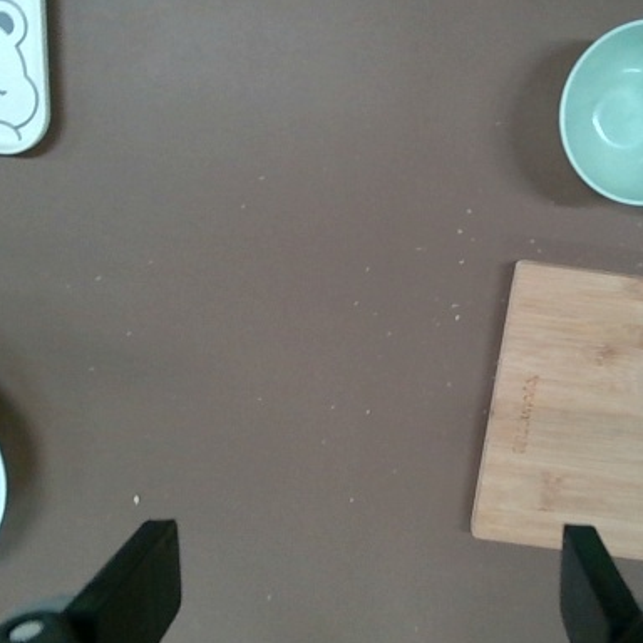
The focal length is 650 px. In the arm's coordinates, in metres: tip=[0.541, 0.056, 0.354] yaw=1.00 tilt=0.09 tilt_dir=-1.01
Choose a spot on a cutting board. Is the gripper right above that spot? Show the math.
Cutting board: pixel (640, 406)
Where the gripper would land: (417, 292)
Offset right in the image: about 0.177 m
Offset up in the image: about -0.092 m
Image right, in the arm's axes = (cos(yaw), sin(yaw)) = (cos(1.00), sin(1.00)) = (0.540, 0.841)
Image up, in the arm's axes = (-sin(yaw), cos(yaw)) = (-0.841, 0.540)
Move = offset right * image right + offset up * image up = 0.177 * (0.540, 0.841) + (-0.092) * (-0.841, 0.540) = (0.173, 0.099) m
Target = tip + move = (0.541, 0.056) + (0.173, 0.099) = (0.714, 0.155) m
Length of the move = sqrt(0.173^2 + 0.099^2) = 0.199 m
Lined up (within 0.02 m)? 0.199 >= 0.02, so no
